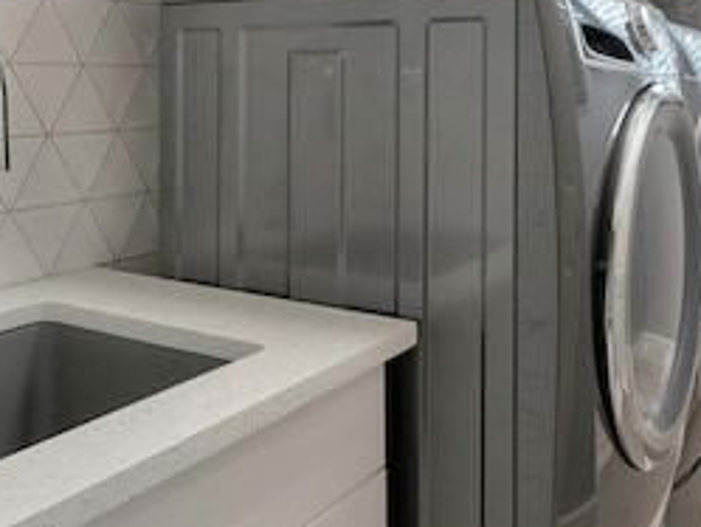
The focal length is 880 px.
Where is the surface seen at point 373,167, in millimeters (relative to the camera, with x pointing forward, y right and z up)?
(1237, 34, 139)

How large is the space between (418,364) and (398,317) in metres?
0.07

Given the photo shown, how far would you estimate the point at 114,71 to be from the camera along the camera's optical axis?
1548mm

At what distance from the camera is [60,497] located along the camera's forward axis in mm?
720

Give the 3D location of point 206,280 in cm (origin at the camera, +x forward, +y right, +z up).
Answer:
(149, -23, -2)

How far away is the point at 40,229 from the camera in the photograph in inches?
57.8

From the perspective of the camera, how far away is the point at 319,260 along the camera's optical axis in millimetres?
1323

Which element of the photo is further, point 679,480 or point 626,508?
point 679,480

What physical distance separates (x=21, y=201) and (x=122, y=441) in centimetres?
74

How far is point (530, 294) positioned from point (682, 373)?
60 centimetres

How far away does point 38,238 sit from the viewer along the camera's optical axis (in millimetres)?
1465

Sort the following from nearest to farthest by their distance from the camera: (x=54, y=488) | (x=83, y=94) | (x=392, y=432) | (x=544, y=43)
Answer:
(x=54, y=488)
(x=544, y=43)
(x=392, y=432)
(x=83, y=94)

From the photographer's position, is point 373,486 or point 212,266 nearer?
point 373,486

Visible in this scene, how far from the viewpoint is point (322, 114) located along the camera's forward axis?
1284mm

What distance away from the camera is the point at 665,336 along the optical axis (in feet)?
4.77

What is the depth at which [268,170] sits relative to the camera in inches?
54.0

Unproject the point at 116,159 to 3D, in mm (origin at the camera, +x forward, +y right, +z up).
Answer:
(1579, -410, 190)

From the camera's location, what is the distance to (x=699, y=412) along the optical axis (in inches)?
70.5

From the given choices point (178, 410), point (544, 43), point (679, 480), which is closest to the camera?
point (178, 410)

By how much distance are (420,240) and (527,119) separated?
23 centimetres

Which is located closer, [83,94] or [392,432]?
[392,432]

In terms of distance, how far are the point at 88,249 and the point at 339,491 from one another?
27.5 inches

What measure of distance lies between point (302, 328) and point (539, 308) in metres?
0.31
